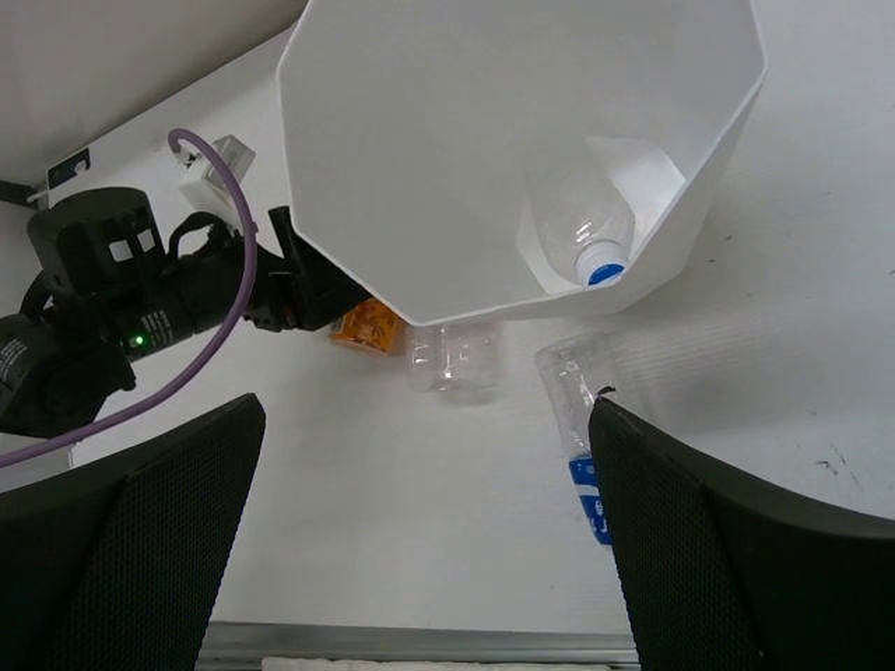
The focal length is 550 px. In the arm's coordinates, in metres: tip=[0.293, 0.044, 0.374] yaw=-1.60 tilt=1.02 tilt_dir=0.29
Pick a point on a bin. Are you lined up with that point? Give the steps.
Bin: at (420, 154)
Where the gripper would land if lowered straight down: (631, 385)
Error right in the image ≈ -0.110 m
Error up in the image ≈ 0.157 m
Image right, in the arm's axes = (cos(yaw), sin(yaw)) = (cos(-1.60), sin(-1.60)) = (-0.029, -1.000)
Image up, in the arm's axes = (-sin(yaw), cos(yaw)) = (1.000, -0.029)
Move = error right × image right + error up × image up = -0.110 × (-0.029, -1.000) + 0.157 × (1.000, -0.029) = (0.160, 0.105) m
Goal = tip + move = (0.293, 0.044) + (0.160, 0.105) = (0.453, 0.149) m
Distance to move = √(0.160² + 0.105²) = 0.191 m
Lined up (within 0.02 m)? 0.191 ≥ 0.02, so no
